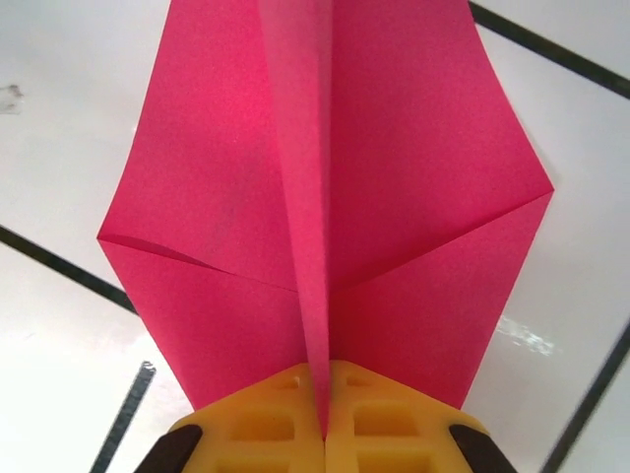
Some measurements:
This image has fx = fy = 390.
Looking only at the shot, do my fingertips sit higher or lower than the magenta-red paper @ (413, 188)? lower
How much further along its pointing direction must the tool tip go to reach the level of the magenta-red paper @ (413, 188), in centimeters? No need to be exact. 2
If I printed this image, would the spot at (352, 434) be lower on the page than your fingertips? yes
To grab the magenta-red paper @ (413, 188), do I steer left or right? right
